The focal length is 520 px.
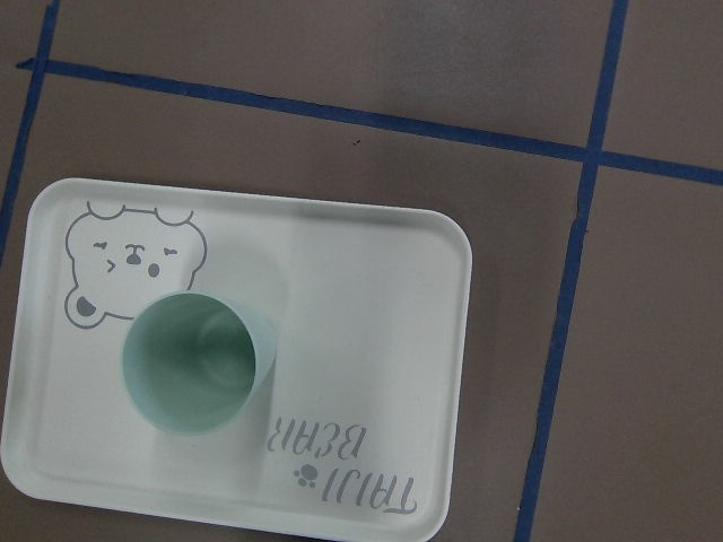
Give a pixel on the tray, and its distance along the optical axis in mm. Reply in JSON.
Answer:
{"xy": [373, 328], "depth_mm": 354}

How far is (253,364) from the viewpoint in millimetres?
356

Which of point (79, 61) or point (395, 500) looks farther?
point (79, 61)

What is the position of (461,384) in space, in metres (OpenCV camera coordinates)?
(0.066, 0.077, 0.349)

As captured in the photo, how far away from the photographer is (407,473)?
347 millimetres

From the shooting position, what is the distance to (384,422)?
35.0 cm

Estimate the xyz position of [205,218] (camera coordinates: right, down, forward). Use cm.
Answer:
(-11.0, -3.6, 36.6)

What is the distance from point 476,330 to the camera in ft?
1.150

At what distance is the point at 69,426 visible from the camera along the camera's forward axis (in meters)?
0.363

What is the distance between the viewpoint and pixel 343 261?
14.07 inches

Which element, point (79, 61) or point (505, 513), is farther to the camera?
point (79, 61)

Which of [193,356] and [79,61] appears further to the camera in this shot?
[79,61]

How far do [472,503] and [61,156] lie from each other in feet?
1.233

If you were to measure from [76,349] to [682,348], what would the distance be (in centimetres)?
41.2

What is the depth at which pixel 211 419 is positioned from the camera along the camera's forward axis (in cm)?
30.2

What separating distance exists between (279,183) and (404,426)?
18.7 centimetres

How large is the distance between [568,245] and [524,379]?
94 mm

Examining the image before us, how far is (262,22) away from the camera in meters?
0.372
